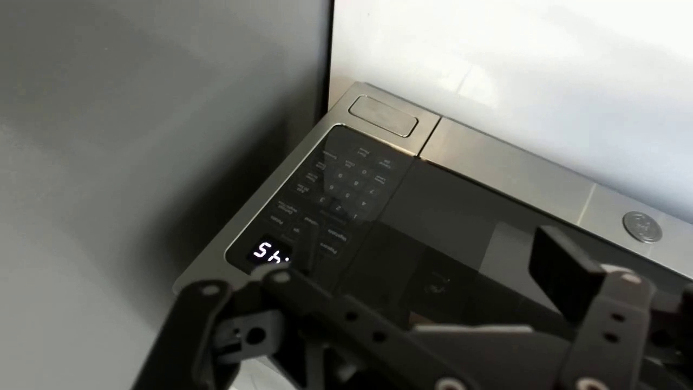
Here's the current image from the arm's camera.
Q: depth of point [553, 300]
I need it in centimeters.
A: 14.4
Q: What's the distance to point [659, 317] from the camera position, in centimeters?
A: 10.9
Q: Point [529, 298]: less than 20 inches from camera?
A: Yes.
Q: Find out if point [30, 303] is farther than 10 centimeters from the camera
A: Yes.
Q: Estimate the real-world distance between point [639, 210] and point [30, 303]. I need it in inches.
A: 19.3
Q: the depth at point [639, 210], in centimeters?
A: 35.4
